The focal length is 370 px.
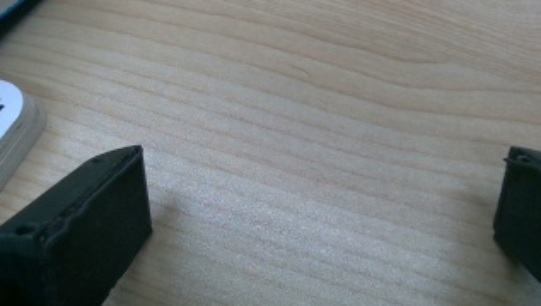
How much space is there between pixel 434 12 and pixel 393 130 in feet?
0.17

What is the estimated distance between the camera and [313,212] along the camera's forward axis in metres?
0.10

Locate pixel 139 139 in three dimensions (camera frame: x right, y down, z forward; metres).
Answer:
(-0.039, -0.004, 0.111)

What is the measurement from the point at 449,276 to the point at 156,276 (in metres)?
0.07

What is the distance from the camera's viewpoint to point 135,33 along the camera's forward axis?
12.9 centimetres

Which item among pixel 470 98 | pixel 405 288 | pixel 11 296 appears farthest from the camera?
pixel 470 98

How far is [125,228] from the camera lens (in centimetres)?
7.6

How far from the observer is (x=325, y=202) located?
0.331 feet

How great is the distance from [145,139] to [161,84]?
0.02m

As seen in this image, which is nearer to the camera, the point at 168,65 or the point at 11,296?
the point at 11,296

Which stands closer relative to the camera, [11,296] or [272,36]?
[11,296]

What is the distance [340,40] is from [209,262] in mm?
81

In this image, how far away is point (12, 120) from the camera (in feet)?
0.34

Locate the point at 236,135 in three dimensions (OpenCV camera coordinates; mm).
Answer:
(-10, -5, 110)

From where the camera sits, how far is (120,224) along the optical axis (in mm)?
74

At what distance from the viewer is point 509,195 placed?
0.253ft

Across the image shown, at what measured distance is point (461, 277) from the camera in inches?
3.58

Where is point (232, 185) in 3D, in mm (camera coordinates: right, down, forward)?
(-10, 9, 104)

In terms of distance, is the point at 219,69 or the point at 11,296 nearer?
the point at 11,296

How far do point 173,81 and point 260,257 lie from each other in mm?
62

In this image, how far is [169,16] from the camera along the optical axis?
0.13 metres

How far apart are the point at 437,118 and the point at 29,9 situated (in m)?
0.15

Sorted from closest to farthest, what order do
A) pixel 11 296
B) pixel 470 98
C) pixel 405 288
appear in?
1. pixel 11 296
2. pixel 405 288
3. pixel 470 98
